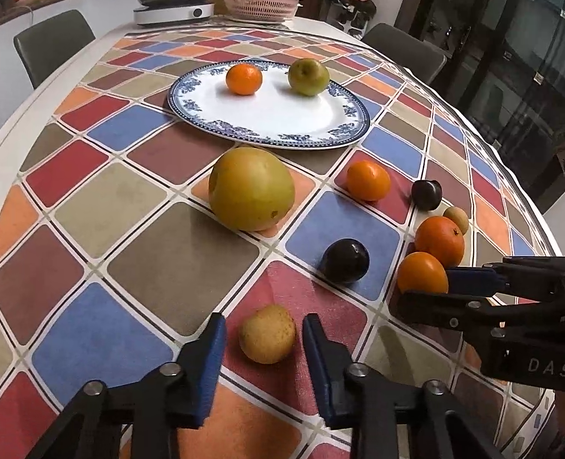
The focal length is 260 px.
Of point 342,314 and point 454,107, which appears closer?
point 342,314

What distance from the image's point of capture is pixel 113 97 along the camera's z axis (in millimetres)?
241

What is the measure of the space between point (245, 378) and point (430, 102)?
1.943 feet

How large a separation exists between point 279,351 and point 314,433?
0.049 meters

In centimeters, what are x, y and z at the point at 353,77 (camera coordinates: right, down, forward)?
(12.7, -26.8, 39.7)

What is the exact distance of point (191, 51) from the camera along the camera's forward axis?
36.4cm

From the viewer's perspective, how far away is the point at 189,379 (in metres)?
0.074

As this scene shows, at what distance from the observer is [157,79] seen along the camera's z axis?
279 mm

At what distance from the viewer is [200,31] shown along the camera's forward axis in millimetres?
476

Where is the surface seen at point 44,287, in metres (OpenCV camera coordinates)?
(-0.144, 0.031, 0.108)

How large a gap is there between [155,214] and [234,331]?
0.295ft

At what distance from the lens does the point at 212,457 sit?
0.084m

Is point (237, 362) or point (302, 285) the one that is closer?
point (237, 362)

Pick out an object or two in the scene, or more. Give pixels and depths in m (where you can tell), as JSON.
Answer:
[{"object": "blue-rimmed white plate", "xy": [279, 112], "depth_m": 0.252}, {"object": "green fruit", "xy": [308, 76], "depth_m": 0.263}, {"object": "large yellow fruit", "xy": [251, 188], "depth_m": 0.129}, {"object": "small tan fruit", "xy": [267, 333], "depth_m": 0.106}, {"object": "cooker", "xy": [175, 5]}]

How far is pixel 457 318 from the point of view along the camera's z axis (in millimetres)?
99

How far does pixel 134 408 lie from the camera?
0.057m

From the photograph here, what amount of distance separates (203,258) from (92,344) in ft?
0.262

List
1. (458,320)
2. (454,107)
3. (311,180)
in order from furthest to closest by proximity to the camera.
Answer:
(454,107) > (311,180) > (458,320)
